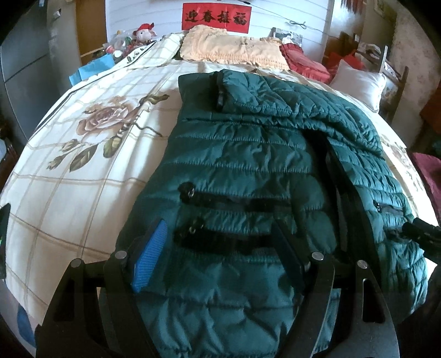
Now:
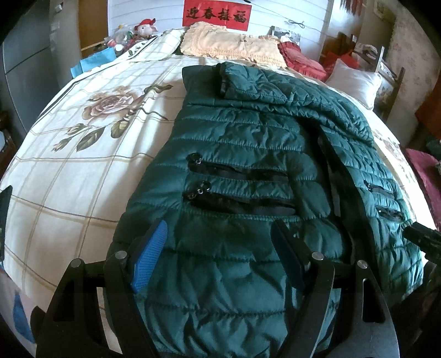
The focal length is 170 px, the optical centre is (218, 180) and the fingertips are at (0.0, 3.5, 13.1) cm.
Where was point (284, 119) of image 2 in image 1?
[289, 134]
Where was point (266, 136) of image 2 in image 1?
[268, 156]
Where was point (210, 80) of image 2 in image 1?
[207, 90]
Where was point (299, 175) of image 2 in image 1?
[304, 205]
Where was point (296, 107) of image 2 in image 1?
[302, 119]
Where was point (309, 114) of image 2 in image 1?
[316, 126]
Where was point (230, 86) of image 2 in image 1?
[227, 98]
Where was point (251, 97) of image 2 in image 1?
[252, 110]
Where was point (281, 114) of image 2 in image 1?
[285, 127]
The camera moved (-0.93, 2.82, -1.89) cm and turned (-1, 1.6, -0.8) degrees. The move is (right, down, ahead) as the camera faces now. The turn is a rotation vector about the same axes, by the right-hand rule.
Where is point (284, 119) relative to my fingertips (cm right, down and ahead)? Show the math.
In image 1: (289, 134)
Lens distortion: too large to triangulate
Estimated depth ≈ 25.1 cm
Right of the camera ≈ 10.9 cm
Down from the camera ≈ -9.9 cm
Offset = (right, down, depth) − fingertips = (10.9, -9.9, 25.1) − (0.0, 3.5, 13.1) = (10.9, -13.4, 12.0) cm
Between the fingers? no
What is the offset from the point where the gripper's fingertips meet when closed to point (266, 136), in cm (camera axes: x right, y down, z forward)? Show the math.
In image 1: (268, 156)
Lens distortion: too large to triangulate
Estimated depth ≈ 21.7 cm
Right of the camera ≈ 6.5 cm
Down from the camera ≈ -6.0 cm
Offset = (right, down, depth) − fingertips = (6.5, -6.0, 21.7) − (0.0, 3.5, 13.1) = (6.5, -9.5, 8.6) cm
Between the fingers? no
